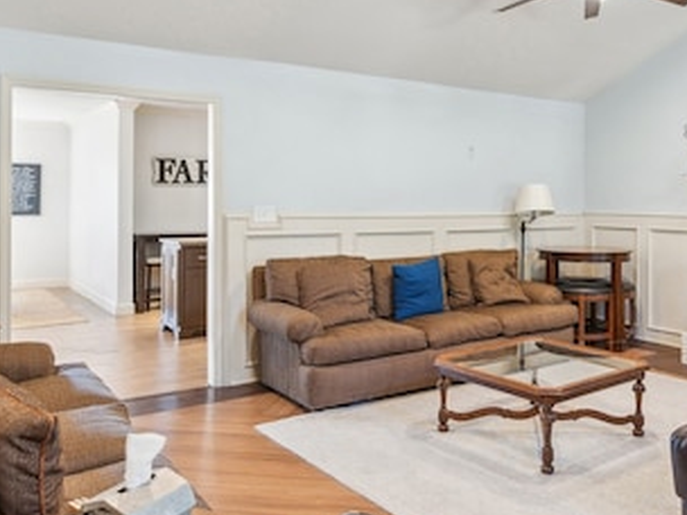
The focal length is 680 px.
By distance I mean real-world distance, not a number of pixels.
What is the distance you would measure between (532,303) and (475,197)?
120cm

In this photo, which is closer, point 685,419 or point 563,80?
point 685,419

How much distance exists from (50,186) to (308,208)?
7.02 metres

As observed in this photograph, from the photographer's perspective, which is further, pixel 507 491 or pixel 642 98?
pixel 642 98

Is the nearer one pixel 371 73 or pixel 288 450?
pixel 288 450

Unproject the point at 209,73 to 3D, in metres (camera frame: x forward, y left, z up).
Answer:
(4.98, 0.92, 1.32)

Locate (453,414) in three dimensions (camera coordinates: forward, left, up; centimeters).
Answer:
(392, -64, -89)

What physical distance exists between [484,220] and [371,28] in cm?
218

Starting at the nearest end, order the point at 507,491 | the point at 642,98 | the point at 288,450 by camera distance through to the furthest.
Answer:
the point at 507,491 → the point at 288,450 → the point at 642,98

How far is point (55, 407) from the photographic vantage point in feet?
10.4

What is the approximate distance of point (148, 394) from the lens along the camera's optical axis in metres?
5.06

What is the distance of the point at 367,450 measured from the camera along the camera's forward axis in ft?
12.4

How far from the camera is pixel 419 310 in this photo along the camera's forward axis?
16.9ft

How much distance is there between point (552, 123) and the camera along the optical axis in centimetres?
651

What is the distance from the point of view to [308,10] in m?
4.56

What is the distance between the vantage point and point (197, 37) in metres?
4.72

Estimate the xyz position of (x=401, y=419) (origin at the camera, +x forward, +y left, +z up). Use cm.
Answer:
(426, -38, -98)

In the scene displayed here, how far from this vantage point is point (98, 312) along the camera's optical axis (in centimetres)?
870

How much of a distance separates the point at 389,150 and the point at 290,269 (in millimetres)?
1415

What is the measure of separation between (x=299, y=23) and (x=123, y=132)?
4248 millimetres

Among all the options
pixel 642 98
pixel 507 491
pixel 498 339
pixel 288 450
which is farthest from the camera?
pixel 642 98

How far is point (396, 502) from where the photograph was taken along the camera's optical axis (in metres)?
3.13

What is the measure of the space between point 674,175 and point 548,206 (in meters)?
1.19
